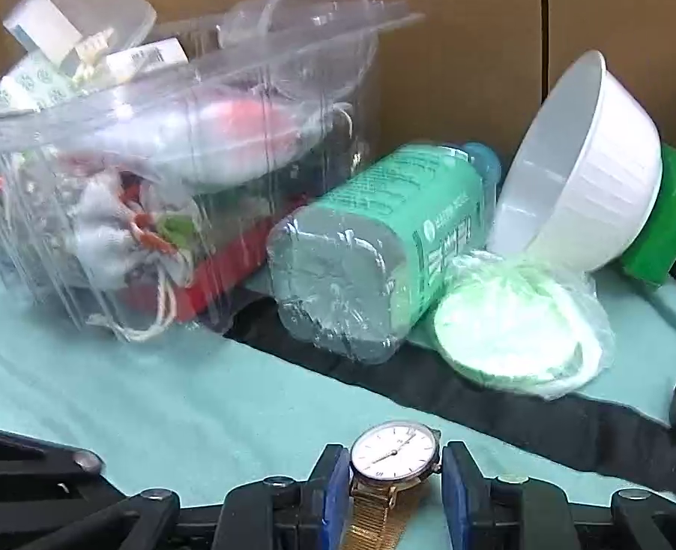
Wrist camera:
the point at x=645, y=124 observed depth - 8.1 inches.
the point at x=528, y=136 observed depth - 11.4 inches.
the point at x=17, y=134 observed depth - 5.9 inches.
the point at x=500, y=187 observed depth - 11.6 inches.
the point at x=668, y=428 observed depth - 6.6 inches.
the point at x=244, y=200 observed depth - 9.2 inches.
straight-line distance the point at x=244, y=200 to the point at x=528, y=136 - 6.3 inches.
